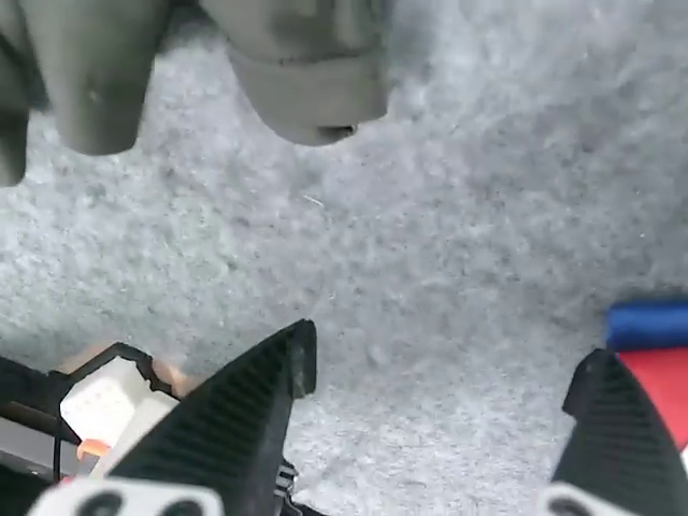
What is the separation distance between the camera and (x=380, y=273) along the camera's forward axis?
18.3 cm

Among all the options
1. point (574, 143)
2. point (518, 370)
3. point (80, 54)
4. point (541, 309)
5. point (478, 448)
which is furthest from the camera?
point (478, 448)

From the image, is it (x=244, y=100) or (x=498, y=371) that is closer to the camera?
(x=244, y=100)

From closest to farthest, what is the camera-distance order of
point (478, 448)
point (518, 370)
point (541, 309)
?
point (541, 309) < point (518, 370) < point (478, 448)

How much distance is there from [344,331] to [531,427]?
0.097 metres

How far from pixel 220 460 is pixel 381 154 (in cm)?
10.2

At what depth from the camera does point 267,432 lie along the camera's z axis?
9.5 cm

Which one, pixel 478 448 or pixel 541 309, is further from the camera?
pixel 478 448

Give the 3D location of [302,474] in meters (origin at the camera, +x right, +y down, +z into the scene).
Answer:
(-0.030, 0.126, 0.284)

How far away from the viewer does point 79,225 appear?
197mm

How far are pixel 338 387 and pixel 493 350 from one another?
7.6cm

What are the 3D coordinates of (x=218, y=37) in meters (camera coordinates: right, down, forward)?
(-0.040, -0.065, 0.142)

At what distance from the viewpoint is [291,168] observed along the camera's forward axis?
163mm

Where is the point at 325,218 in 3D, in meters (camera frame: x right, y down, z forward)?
(-0.010, -0.014, 0.173)

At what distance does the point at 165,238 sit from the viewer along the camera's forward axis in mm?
192

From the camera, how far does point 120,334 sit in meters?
0.235

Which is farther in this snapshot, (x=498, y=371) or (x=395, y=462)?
(x=395, y=462)

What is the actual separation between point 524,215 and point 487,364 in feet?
0.239

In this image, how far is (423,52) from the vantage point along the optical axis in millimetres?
134

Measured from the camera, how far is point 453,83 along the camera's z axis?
0.137m

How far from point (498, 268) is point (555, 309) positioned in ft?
0.091

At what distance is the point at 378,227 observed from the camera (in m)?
0.171

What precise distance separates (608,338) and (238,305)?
144 mm
